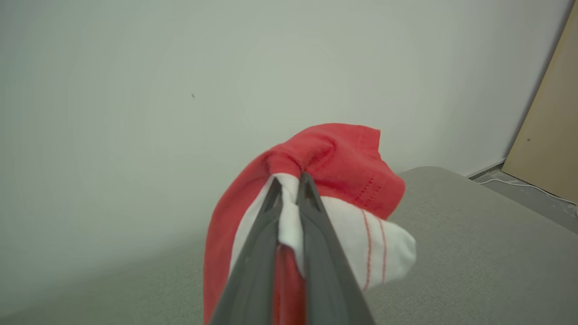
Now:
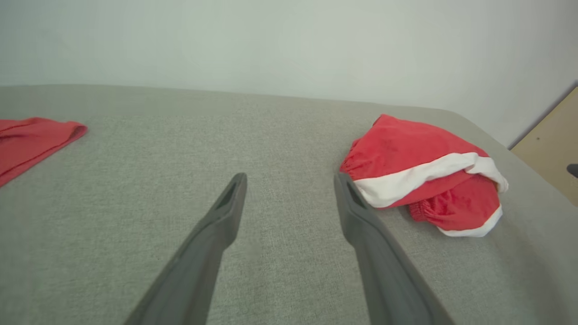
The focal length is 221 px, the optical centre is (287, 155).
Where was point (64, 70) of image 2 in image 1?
[49, 269]
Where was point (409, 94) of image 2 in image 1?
[395, 160]
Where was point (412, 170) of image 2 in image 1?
out of view
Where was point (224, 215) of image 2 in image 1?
moved
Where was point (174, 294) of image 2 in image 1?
on the gripper
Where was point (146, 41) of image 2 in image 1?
[118, 220]
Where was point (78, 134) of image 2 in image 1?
out of view
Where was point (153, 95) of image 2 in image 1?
[124, 306]
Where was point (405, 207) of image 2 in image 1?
out of view
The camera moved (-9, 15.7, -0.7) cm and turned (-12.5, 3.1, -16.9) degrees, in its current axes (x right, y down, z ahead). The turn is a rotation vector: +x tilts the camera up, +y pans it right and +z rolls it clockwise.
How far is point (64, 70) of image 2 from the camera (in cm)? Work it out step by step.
Match in image 1: (49, 269)
Lens distortion: too large to triangulate
Depth ≈ 41.7 cm
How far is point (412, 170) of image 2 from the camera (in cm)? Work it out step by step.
Match in image 1: out of view, so can't triangulate
Depth ≈ 23.5 cm
